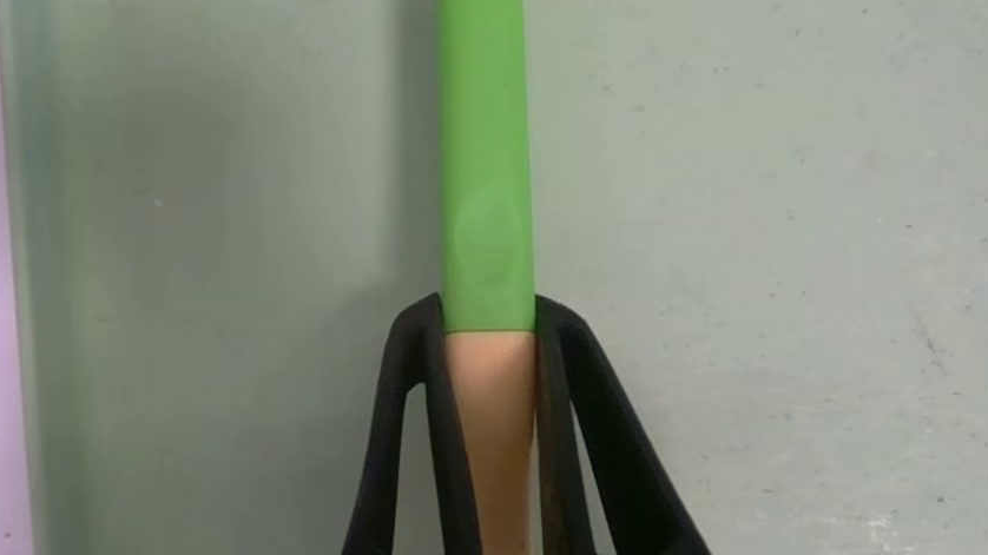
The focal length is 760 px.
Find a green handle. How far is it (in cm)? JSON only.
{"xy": [478, 133], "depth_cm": 11.8}
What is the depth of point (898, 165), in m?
0.14
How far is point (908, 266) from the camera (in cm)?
13.8
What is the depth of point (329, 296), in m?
0.15
